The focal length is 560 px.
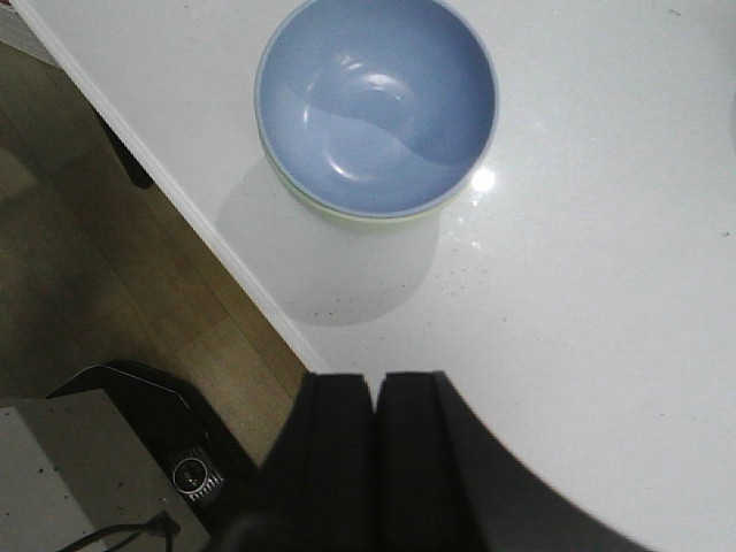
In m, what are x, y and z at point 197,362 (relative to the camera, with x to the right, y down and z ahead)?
(-0.325, 0.195, 1.108)

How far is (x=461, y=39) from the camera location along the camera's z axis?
0.33m

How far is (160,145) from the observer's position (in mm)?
377

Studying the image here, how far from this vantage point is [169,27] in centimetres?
41.0

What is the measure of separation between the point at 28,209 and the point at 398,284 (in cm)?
112.4

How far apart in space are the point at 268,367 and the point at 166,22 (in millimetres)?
798

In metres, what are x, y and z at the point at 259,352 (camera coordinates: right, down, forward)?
(-0.208, 0.178, 1.122)

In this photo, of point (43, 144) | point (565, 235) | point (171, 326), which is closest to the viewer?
point (565, 235)

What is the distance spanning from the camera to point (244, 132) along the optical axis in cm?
38.5

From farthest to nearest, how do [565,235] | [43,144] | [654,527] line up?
[43,144] > [565,235] > [654,527]

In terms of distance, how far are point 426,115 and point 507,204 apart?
0.264 feet

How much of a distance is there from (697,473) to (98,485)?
637 mm

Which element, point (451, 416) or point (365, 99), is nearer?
point (451, 416)

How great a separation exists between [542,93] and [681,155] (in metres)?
0.11

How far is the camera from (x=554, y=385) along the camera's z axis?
33.8 cm

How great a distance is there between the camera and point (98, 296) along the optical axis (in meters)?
1.15

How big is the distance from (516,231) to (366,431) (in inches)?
11.82

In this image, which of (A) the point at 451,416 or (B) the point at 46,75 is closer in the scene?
(A) the point at 451,416

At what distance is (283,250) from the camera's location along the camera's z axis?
357 millimetres

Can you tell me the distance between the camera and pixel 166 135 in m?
0.38

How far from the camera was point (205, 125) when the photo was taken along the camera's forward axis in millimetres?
385

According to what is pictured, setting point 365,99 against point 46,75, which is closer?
point 365,99

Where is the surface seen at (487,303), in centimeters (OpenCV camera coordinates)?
(7.7, 2.5, 35.3)
